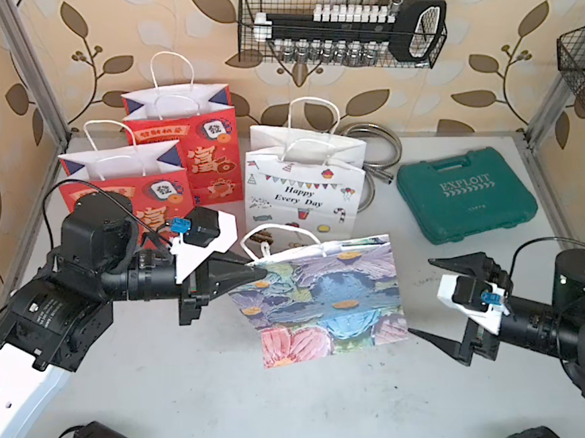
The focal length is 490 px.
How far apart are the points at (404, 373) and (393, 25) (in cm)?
60.4
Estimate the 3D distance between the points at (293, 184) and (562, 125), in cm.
74.8
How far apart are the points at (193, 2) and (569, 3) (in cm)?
75.0
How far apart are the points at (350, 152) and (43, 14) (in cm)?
69.3
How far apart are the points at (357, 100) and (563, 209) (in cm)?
54.1
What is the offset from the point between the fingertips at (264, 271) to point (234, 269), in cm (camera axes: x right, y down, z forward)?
-3.4, -0.9, -3.1
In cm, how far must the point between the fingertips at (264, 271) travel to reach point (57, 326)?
23.2
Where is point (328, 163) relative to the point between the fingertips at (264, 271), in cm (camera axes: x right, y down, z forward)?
10.5, -13.9, 25.0
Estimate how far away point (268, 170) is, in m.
0.855
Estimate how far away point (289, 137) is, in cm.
87.4
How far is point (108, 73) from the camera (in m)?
1.119
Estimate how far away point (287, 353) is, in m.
0.700
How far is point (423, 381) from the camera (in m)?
0.853
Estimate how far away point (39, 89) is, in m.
1.142
